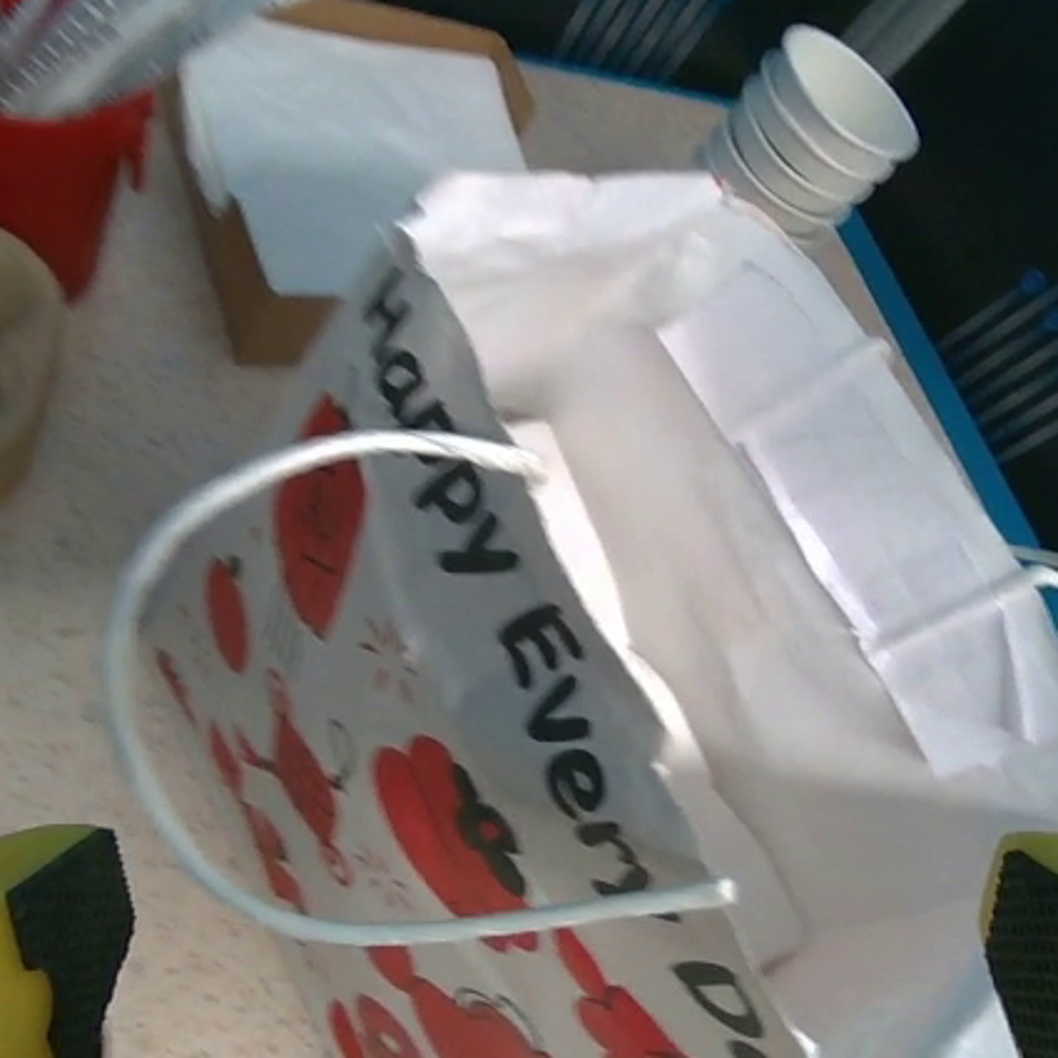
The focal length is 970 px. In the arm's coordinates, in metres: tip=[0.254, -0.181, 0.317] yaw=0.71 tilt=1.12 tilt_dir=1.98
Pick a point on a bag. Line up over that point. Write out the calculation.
Bag: at (494, 822)
Spot straight below the gripper: (78, 1048)
Gap right in the picture ≈ 0.046 m
Gap up in the picture ≈ 0.035 m
Picture right, in the arm's axes = (cos(yaw), sin(yaw)) = (cos(0.71), sin(0.71)) = (0.758, 0.652)
Picture up, in the arm's axes = (-sin(yaw), cos(yaw)) = (-0.652, 0.758)
Move = gap right × picture right + gap up × picture up = 0.046 × (0.758, 0.652) + 0.035 × (-0.652, 0.758) = (0.012, 0.057) m
New position = tip + move = (0.254, -0.181) + (0.012, 0.057) = (0.266, -0.124) m
Length of the move = √(0.012² + 0.057²) = 0.058 m
Lined up to begin with (within 0.02 m)? 0.058 ≥ 0.02, so no
